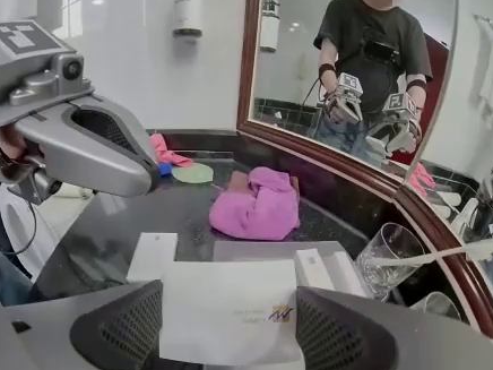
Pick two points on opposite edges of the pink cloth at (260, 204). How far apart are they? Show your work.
Real size ≈ 15.8 cm
Edge pixels: (214, 204), (297, 204)
Apparent size = 297 - 214 = 83 px
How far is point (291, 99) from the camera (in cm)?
31.8
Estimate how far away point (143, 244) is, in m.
0.25
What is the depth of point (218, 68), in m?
0.35
